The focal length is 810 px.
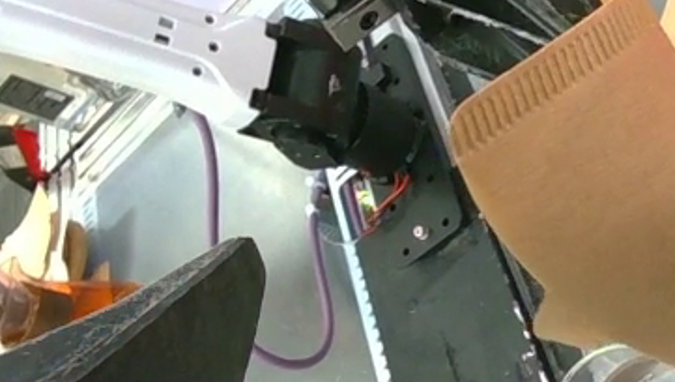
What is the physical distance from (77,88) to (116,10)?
0.594 metres

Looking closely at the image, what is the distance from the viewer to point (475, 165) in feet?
0.435

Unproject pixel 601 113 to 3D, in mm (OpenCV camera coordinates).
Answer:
(45, -13, 133)

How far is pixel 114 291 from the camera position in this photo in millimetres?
884

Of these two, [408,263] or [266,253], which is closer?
[408,263]

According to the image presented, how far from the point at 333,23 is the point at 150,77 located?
31.0 cm

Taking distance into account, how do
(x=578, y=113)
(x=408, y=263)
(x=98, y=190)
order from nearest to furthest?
(x=578, y=113) → (x=408, y=263) → (x=98, y=190)

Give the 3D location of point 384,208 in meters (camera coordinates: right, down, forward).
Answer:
(0.038, 0.013, 0.620)

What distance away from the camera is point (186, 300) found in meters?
0.120

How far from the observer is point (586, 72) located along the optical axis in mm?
132

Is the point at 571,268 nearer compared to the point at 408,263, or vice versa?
the point at 571,268

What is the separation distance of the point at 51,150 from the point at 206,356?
1044 mm

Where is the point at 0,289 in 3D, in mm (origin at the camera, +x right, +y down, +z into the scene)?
(-285, 84, 772)

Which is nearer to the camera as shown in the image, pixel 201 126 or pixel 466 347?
pixel 466 347

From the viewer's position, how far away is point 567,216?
0.446ft

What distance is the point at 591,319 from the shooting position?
5.62 inches

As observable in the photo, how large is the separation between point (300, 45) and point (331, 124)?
0.179 feet

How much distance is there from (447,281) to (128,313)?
0.466 m

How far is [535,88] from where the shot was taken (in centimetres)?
13.1

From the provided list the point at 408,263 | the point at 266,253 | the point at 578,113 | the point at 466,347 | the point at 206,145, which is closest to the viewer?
the point at 578,113

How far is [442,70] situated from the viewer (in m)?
0.635

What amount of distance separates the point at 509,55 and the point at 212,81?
0.332 metres

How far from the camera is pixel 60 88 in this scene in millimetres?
1052
